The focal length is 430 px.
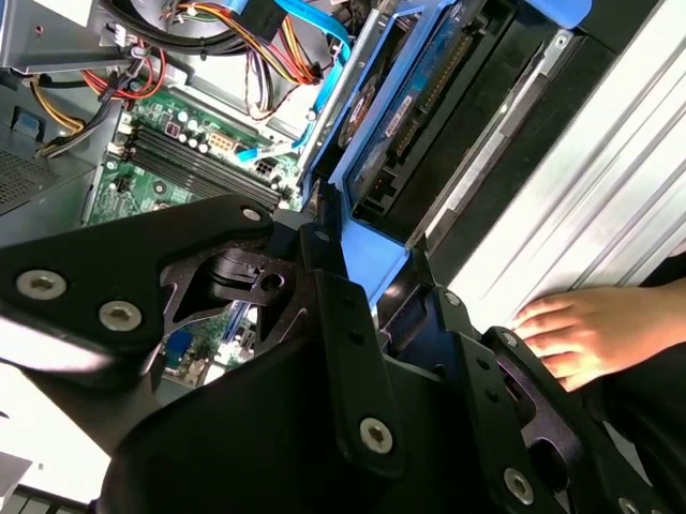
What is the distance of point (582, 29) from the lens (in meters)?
0.182

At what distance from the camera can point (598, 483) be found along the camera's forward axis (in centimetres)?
8.1

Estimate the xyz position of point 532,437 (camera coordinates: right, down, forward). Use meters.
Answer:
(0.046, 0.044, 0.101)

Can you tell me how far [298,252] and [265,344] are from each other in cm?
2.5

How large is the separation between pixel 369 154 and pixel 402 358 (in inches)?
2.95

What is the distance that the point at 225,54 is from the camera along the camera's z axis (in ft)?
0.976

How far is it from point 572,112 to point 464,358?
0.159 metres

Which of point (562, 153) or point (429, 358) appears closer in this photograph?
point (429, 358)

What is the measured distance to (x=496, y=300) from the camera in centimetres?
44.7

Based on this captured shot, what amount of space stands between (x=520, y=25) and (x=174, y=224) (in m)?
0.114

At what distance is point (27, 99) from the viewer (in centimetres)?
35.2

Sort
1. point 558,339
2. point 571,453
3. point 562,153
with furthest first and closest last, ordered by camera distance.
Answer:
point 558,339 → point 562,153 → point 571,453

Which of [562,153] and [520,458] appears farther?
[562,153]

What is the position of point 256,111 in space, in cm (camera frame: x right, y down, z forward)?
(-7.0, -11.8, 34.9)

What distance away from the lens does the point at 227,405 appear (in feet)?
0.213

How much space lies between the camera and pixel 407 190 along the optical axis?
0.144 m

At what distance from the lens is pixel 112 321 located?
0.064 metres

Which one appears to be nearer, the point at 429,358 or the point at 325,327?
the point at 325,327

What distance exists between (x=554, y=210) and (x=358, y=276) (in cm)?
33.2

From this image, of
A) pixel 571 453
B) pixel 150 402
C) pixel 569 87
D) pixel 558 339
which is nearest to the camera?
pixel 150 402

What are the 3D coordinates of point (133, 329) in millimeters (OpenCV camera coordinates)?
(-32, 11, 65)

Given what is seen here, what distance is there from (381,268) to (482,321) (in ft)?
1.165

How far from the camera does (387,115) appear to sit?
0.149 metres
